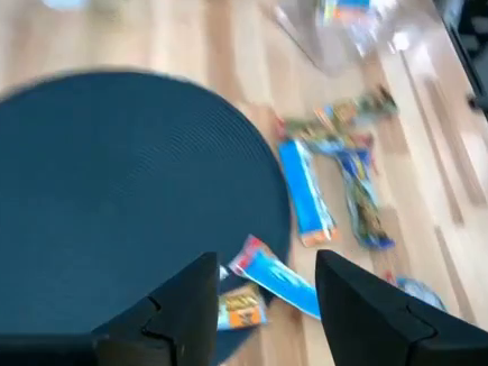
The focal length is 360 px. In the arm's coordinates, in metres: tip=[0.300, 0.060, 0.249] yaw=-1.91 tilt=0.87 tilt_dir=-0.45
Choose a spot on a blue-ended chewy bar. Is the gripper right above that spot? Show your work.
Blue-ended chewy bar: at (315, 223)
Where the gripper would land: (213, 364)
Error right in the picture ≈ 0.103 m
Error up in the picture ≈ 0.137 m
Picture right, in the arm's axes = (cos(yaw), sin(yaw)) = (cos(-1.91), sin(-1.91)) = (-0.333, -0.943)
Picture up, in the arm's axes = (-sin(yaw), cos(yaw)) = (0.943, -0.333)
Move = error right · picture right + error up · picture up = 0.103 · (-0.333, -0.943) + 0.137 · (0.943, -0.333) = (0.095, -0.143) m
New position = tip + move = (0.300, 0.060) + (0.095, -0.143) = (0.395, -0.083) m
Length of the move = √(0.095² + (-0.143)²) = 0.172 m
Lined up (within 0.02 m)? 0.172 ≥ 0.02, so no
